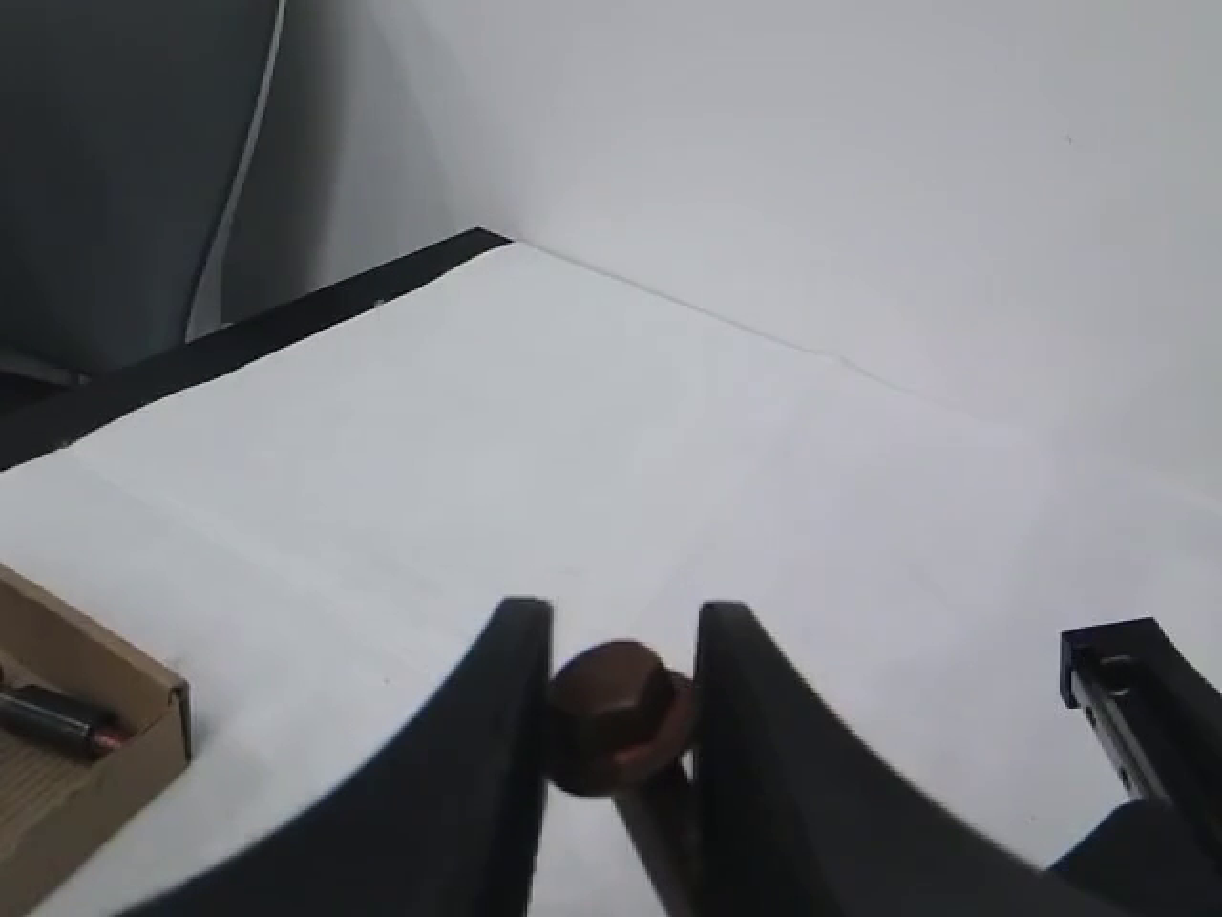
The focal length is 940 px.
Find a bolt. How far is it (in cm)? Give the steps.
Position in the image: (611, 723)
Edges: (552, 779), (688, 778)
Size in the image = sqrt((688 - 552)^2 + (779 - 778)^2) = 136 px
True size: about 1.6 cm
Depth = focal length * true size / size in the image = 940 * 1.6 / 136 = 11.1 cm
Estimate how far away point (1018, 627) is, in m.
0.450
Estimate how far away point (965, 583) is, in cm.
47.1
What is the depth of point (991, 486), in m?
0.545
